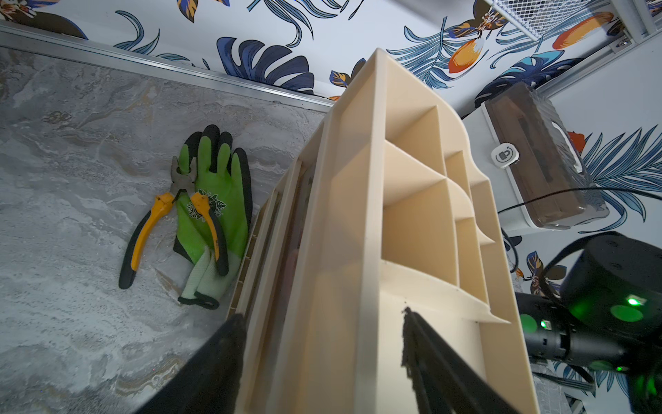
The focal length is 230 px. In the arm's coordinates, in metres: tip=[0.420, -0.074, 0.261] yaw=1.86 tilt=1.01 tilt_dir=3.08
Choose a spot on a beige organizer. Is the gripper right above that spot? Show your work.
Beige organizer: pixel (396, 166)
Where the gripper would land: (326, 326)
Gap right in the image ~ 0.039 m
Gap up in the image ~ 0.076 m
Image right, in the arm's axes = (cos(yaw), sin(yaw)) = (cos(1.86), sin(1.86)) = (-0.285, 0.958)
Image up, in the arm's axes = (-sin(yaw), cos(yaw)) = (-0.958, -0.285)
Move = gap right * image right + gap up * image up = 0.039 * (-0.285, 0.958) + 0.076 * (-0.958, -0.285) = (-0.084, 0.016) m
Target = tip + move = (0.420, -0.074) + (-0.084, 0.016) = (0.336, -0.058) m
Length of the move = sqrt((-0.084)**2 + 0.016**2) = 0.086 m
Lined up (within 0.02 m)? 0.086 >= 0.02, so no
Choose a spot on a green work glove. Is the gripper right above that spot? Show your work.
Green work glove: pixel (224, 176)
Where the gripper would land: (326, 326)
Gap right in the image ~ -0.041 m
Gap up in the image ~ 0.176 m
Image right, in the arm's axes = (cos(yaw), sin(yaw)) = (cos(1.86), sin(1.86)) = (-0.285, 0.958)
Image up, in the arm's axes = (-sin(yaw), cos(yaw)) = (-0.958, -0.285)
Move = gap right * image right + gap up * image up = -0.041 * (-0.285, 0.958) + 0.176 * (-0.958, -0.285) = (-0.157, -0.089) m
Target = tip + move = (0.420, -0.074) + (-0.157, -0.089) = (0.263, -0.163) m
Length of the move = sqrt((-0.157)**2 + (-0.089)**2) = 0.180 m
Lined up (within 0.02 m)? 0.180 >= 0.02, so no
